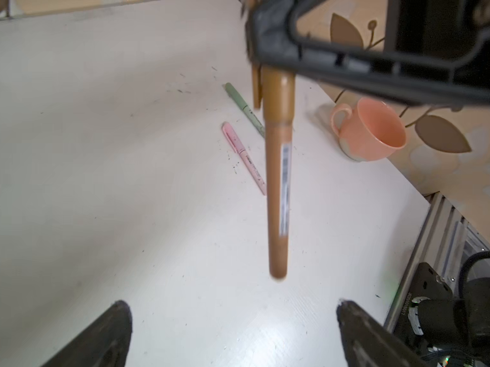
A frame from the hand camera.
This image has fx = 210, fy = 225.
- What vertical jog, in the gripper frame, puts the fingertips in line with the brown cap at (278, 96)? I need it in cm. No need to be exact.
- 8 cm up.
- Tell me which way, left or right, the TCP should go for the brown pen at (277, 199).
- Right.
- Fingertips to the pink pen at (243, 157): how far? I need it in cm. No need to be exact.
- Roughly 29 cm.
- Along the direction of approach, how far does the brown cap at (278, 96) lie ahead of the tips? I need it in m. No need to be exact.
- Roughly 0.03 m.
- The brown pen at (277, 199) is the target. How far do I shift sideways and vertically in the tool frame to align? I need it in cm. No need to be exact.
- 2 cm right, 4 cm up.
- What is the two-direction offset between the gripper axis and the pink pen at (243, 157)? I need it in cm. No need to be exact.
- 2 cm right, 3 cm down.
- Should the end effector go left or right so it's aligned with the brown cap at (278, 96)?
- Right.
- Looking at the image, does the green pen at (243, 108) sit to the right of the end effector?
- Yes.
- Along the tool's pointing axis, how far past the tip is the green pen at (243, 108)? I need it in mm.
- Roughly 361 mm.
